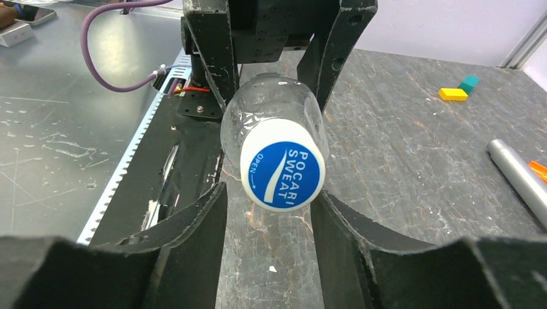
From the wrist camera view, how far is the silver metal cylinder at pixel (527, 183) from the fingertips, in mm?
440 millimeters

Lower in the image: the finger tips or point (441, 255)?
point (441, 255)

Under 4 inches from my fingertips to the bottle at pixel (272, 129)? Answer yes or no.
yes

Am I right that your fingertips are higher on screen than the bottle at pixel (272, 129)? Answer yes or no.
no

